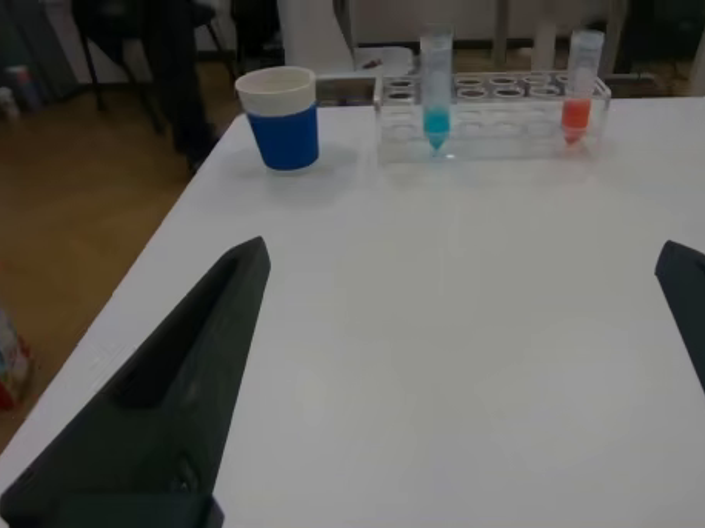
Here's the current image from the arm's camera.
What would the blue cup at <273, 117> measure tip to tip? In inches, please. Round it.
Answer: It's 4 in long.
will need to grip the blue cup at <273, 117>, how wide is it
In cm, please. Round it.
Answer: Looks like 6 cm.
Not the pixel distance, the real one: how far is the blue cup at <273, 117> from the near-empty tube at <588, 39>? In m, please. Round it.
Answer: It comes to 0.31 m.
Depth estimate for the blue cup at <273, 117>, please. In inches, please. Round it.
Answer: Approximately 19 in.
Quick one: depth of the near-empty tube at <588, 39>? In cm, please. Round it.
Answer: Maybe 47 cm.
